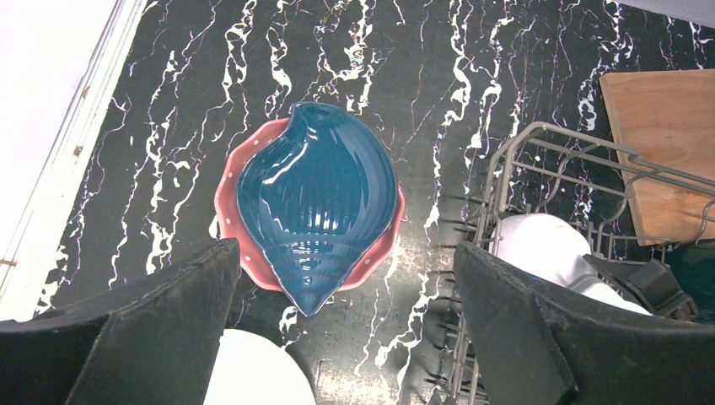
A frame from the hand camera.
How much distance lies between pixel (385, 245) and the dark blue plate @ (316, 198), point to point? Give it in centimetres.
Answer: 8.8
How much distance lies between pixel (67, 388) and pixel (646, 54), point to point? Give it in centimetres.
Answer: 66.7
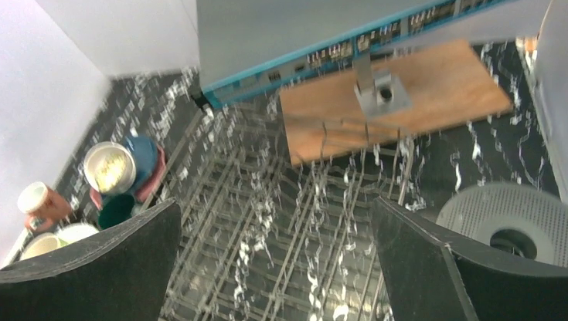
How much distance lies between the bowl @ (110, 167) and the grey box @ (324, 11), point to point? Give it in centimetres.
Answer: 59.1
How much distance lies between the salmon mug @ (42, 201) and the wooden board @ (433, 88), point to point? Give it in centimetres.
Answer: 87.6
